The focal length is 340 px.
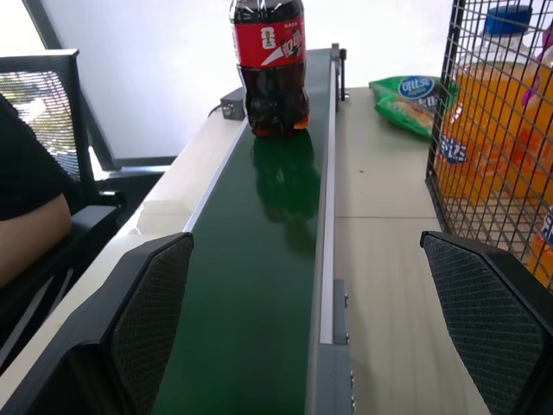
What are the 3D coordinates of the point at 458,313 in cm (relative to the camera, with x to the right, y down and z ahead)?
(4.5, 2.6, 8.3)

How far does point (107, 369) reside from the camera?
5.7 centimetres

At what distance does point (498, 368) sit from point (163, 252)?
0.08m

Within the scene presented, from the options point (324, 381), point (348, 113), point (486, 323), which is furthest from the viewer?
point (348, 113)

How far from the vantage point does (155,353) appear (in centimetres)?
7.2

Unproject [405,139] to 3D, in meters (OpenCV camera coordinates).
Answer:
(0.166, -0.089, 0.438)

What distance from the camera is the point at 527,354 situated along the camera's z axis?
60mm

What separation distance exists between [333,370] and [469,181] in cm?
23.9

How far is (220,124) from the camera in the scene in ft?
1.90

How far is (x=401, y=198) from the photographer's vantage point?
1.109 ft

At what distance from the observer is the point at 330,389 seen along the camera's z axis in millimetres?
128

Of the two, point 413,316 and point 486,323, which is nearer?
point 486,323

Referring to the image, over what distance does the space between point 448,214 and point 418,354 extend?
14.3 cm

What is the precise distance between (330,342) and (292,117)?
0.21m

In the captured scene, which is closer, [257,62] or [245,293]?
[245,293]

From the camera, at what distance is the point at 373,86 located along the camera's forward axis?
21.22 inches

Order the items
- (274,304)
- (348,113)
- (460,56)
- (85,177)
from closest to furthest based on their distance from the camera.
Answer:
(274,304), (460,56), (348,113), (85,177)

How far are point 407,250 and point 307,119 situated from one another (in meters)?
0.15

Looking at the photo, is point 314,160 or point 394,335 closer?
point 394,335

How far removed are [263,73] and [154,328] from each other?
24.9cm

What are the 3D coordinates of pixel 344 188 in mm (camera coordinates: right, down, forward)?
(72, -21, 362)

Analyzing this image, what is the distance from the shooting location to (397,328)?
0.23 m

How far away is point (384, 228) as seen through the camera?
306mm
